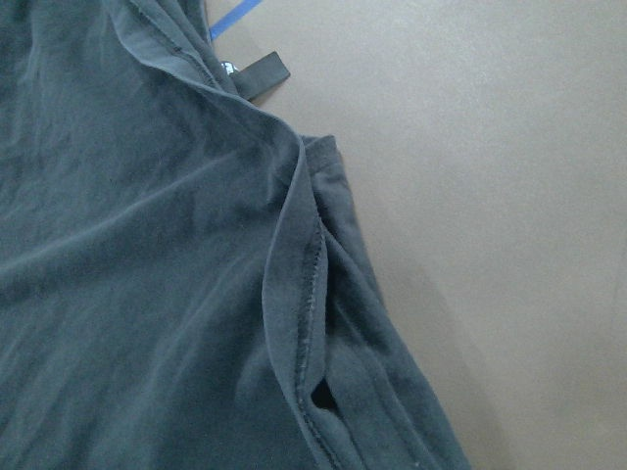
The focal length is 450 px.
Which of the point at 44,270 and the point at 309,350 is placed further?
the point at 44,270

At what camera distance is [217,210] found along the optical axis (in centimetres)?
22.4

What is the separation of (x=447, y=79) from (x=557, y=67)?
0.04 metres

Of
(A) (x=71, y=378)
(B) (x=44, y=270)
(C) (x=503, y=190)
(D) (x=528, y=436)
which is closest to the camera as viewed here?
(D) (x=528, y=436)

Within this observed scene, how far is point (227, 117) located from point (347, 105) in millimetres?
60

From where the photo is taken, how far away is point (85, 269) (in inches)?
10.10

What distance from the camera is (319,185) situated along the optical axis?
20.3 cm

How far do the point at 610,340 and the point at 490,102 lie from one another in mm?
106

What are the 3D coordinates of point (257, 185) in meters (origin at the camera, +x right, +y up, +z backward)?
(-0.027, 0.023, -0.213)

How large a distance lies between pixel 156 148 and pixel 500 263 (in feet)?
0.62

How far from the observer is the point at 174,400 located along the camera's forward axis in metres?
0.21

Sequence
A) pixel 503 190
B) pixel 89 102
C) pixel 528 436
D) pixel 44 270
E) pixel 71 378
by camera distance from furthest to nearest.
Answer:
pixel 89 102
pixel 44 270
pixel 71 378
pixel 503 190
pixel 528 436

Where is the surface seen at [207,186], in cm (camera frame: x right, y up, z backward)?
(-5.4, 2.4, -22.8)

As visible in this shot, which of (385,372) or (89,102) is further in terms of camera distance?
(89,102)

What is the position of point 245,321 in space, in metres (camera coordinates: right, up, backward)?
(-0.031, -0.039, -0.202)

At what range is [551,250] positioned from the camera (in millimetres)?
174

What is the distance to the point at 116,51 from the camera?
0.948 ft

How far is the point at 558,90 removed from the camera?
0.19m

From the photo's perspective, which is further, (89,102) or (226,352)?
(89,102)

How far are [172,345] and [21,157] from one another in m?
0.20

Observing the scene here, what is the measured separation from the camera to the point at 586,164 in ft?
0.58

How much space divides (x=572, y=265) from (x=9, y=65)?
390 mm

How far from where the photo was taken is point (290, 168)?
194mm
